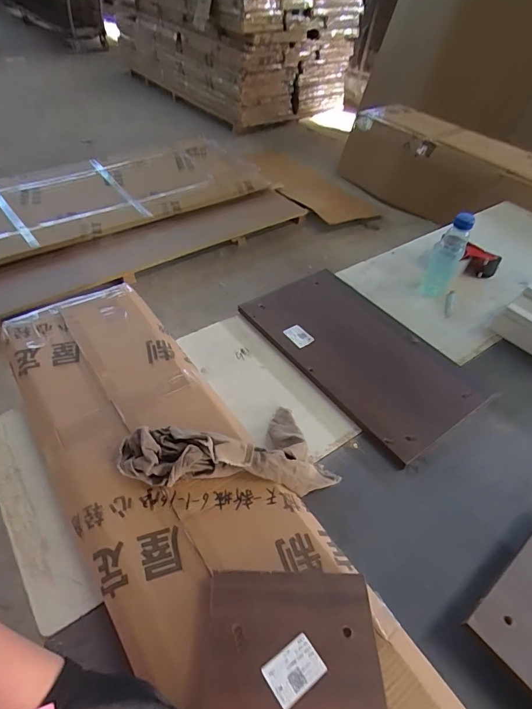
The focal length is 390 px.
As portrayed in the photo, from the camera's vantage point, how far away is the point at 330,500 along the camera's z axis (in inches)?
24.71

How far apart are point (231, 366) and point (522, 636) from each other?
23.80 inches

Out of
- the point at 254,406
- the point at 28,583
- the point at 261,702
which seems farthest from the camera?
the point at 254,406

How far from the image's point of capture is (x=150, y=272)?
7.205ft

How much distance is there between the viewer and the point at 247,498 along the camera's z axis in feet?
1.782

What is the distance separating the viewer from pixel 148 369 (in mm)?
693

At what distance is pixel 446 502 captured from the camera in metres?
0.621

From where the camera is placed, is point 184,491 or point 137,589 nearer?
point 137,589

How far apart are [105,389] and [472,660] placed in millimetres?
659

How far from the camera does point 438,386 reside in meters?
0.795

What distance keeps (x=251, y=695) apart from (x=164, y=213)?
96.71 inches

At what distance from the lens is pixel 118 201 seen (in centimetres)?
242.5

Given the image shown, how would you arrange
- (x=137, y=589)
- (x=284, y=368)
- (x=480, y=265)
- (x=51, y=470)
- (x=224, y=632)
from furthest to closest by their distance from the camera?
(x=480, y=265)
(x=284, y=368)
(x=51, y=470)
(x=137, y=589)
(x=224, y=632)

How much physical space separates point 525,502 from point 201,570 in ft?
1.702

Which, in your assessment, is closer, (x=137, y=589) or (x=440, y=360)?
(x=137, y=589)

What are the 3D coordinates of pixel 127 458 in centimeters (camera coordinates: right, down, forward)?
(-19.9, 15.0, 54.8)

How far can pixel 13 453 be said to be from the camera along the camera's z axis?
635mm

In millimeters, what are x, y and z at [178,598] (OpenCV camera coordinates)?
(-104, 290, 442)

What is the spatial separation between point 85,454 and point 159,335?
0.267 metres

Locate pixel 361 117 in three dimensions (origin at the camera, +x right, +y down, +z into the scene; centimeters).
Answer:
(47.6, -117.4, 207.9)

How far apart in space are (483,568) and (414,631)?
0.451ft

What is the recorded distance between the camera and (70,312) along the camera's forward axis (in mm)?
777

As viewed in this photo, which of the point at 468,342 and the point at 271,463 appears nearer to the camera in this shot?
the point at 271,463
